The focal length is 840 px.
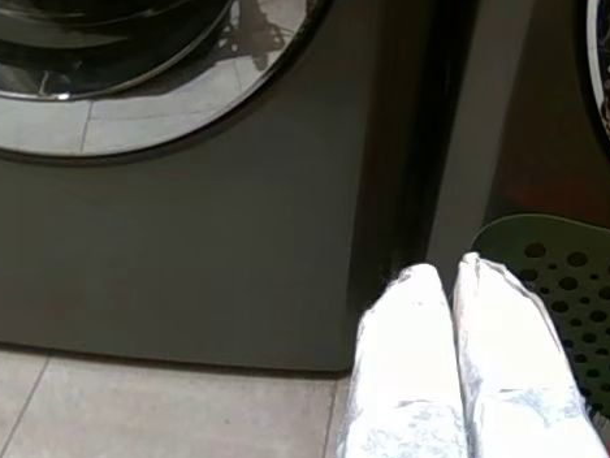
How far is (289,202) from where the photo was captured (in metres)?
0.85

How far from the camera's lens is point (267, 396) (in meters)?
1.00

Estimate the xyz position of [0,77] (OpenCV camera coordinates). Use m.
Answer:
(-0.267, -0.132, 0.798)

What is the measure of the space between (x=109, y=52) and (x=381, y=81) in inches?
9.47

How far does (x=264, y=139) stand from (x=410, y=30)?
167 mm

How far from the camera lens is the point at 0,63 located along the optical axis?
79.8cm

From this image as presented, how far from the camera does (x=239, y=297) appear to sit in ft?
3.08

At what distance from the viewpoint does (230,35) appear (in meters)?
0.75

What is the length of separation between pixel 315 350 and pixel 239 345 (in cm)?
8.7

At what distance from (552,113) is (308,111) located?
0.22 meters

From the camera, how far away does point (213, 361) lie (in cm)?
100.3

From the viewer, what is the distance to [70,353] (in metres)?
1.03

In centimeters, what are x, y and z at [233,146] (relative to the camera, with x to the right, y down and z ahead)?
(-6.4, -7.5, 81.3)

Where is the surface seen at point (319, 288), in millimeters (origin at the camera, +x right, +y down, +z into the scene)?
(18, 65, 925)

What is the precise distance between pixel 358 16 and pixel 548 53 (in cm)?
16.0

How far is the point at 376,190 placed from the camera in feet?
2.77

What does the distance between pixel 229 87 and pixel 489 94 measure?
228 mm

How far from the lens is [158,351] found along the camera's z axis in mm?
998
